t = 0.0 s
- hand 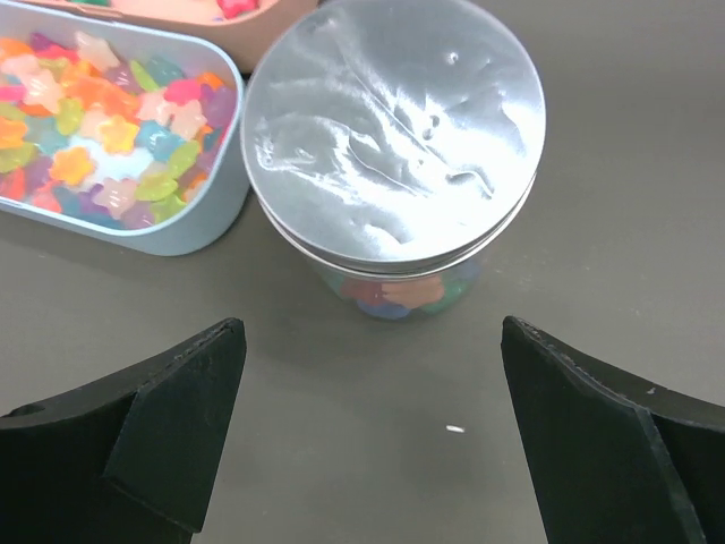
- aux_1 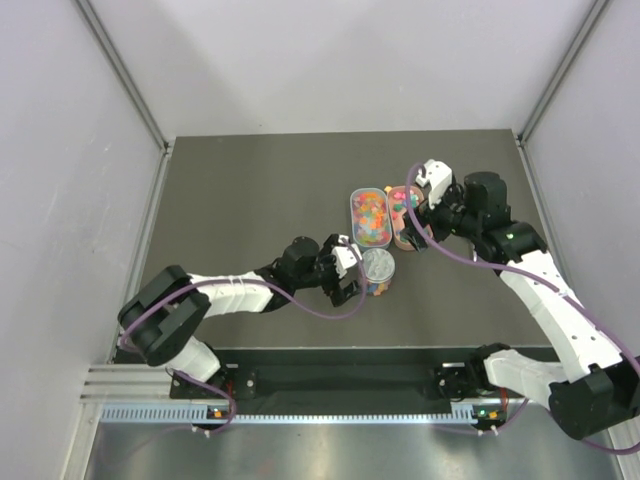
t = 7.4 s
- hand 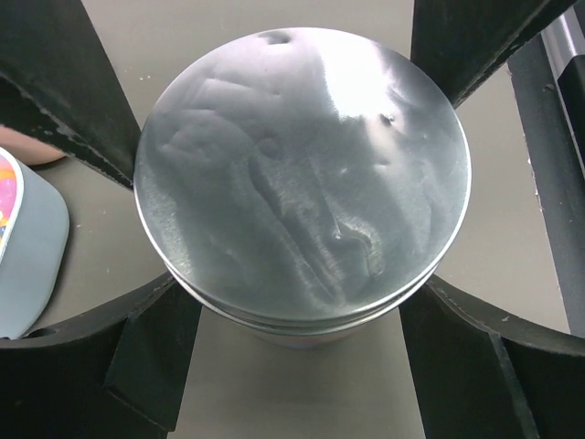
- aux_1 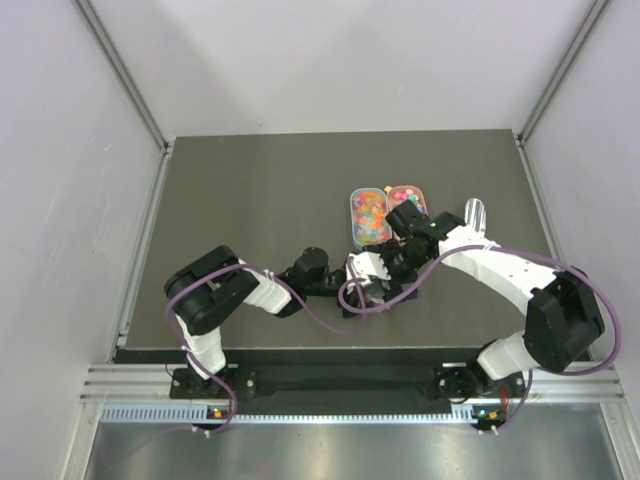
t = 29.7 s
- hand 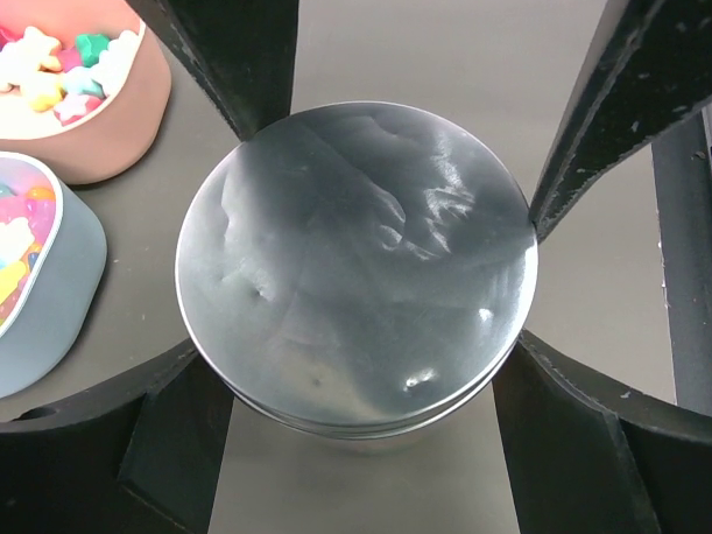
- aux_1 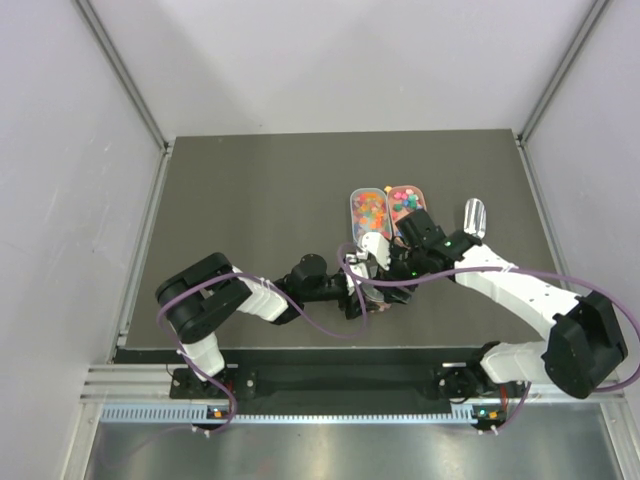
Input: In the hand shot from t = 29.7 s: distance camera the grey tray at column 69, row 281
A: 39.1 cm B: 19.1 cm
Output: B: 19.1 cm
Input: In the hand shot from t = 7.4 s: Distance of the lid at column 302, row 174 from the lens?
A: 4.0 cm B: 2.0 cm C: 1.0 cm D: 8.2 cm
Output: D: 8.2 cm
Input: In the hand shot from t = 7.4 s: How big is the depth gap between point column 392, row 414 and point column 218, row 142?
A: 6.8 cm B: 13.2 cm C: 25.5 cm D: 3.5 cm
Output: A: 6.8 cm
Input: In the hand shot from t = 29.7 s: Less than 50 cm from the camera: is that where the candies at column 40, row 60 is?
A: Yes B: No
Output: A: Yes
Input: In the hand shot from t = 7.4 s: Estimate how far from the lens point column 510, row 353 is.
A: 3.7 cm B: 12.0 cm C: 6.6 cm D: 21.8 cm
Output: C: 6.6 cm
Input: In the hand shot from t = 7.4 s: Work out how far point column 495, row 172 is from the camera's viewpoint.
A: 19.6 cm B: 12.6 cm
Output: A: 19.6 cm
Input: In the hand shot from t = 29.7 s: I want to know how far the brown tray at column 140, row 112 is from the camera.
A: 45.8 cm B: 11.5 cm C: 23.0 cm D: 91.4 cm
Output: C: 23.0 cm
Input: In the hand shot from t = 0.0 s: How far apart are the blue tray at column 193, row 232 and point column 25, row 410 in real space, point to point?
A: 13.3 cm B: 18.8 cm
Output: A: 13.3 cm
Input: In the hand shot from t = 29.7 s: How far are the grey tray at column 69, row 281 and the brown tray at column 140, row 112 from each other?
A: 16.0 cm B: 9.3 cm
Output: B: 9.3 cm
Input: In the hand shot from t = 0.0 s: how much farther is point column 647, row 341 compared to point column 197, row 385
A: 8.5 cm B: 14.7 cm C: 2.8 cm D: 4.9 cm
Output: A: 8.5 cm
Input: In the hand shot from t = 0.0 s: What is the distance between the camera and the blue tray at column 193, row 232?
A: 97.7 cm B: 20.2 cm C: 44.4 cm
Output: B: 20.2 cm
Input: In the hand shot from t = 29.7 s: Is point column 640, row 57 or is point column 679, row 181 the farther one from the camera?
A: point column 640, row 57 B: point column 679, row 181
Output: B: point column 679, row 181
